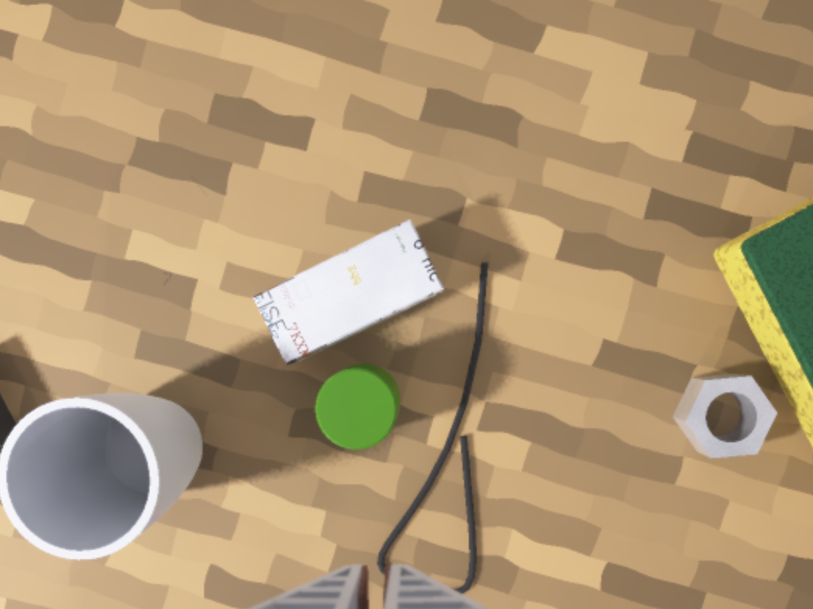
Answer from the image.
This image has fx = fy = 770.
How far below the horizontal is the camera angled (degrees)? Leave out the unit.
88
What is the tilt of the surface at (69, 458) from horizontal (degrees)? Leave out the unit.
84
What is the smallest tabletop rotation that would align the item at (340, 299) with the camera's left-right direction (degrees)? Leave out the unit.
26
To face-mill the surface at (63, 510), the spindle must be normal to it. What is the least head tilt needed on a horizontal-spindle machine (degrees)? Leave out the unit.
3
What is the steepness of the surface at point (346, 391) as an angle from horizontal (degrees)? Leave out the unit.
0
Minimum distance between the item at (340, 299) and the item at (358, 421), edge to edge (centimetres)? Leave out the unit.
1
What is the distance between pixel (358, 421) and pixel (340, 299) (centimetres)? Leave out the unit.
5
